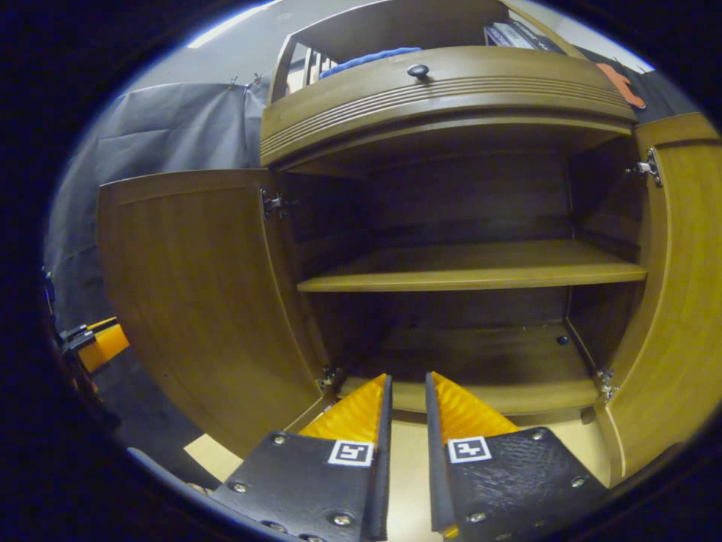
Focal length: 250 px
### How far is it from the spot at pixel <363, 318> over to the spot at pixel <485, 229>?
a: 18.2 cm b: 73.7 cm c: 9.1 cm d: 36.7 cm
d: 36.7 cm

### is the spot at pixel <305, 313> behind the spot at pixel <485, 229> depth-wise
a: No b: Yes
a: No

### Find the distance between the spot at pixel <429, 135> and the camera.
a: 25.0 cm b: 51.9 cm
a: 25.0 cm

